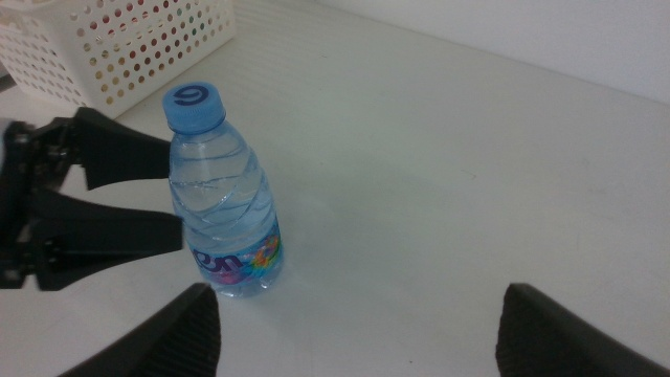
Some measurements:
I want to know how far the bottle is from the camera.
about 290 millimeters
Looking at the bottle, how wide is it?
about 60 millimeters
